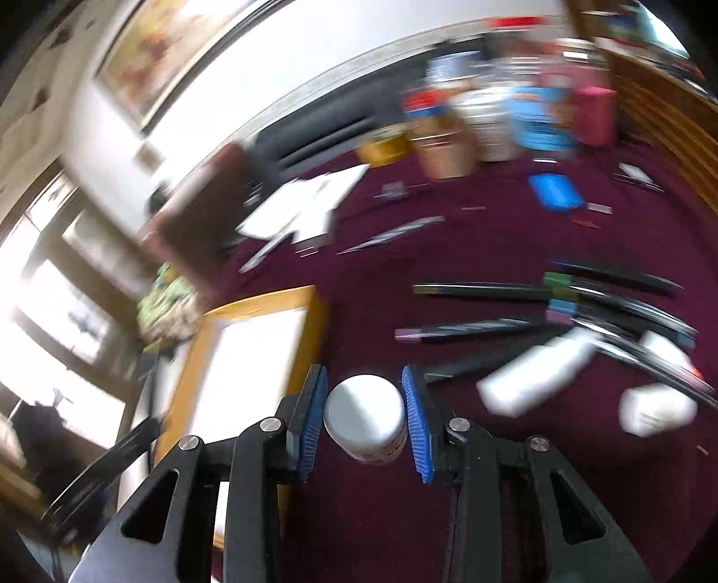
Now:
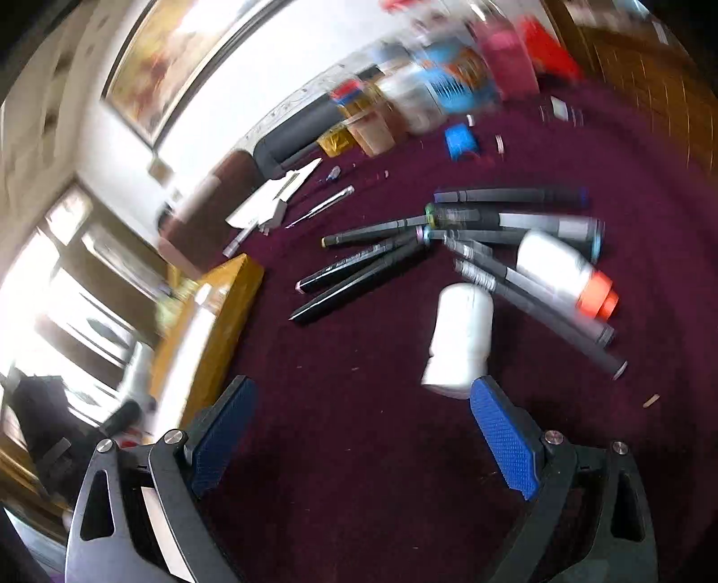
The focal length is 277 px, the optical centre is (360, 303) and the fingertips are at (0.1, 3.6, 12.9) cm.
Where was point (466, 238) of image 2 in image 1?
[601, 320]
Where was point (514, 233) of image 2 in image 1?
[640, 321]
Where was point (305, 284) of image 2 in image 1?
[424, 337]
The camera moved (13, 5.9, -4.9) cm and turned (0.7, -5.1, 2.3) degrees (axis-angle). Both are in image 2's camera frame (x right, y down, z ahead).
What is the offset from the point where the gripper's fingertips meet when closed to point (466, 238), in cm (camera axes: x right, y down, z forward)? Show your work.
Match in image 1: (601, 320)
Lens distortion: too large to triangulate
Estimated depth ≈ 19.6 cm
Right of the camera ≈ 8.1 cm
Down from the camera ≈ -5.0 cm
Offset = (right, down, depth) − fingertips = (8.1, -5.0, 19.6) − (0.1, 3.6, 12.9) = (8.0, -8.6, 6.7) cm
Would the fingertips close on that exact spot? no
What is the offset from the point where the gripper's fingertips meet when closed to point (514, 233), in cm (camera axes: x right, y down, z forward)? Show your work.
Match in image 1: (640, 321)
Lens distortion: too large to triangulate
Estimated depth ≈ 17.1 cm
Right of the camera ≈ 11.0 cm
Down from the camera ≈ -5.0 cm
Offset = (right, down, depth) − fingertips = (11.0, -5.0, 17.1) − (0.1, 3.6, 12.9) = (10.9, -8.6, 4.2) cm
Would the fingertips close on that exact spot? no
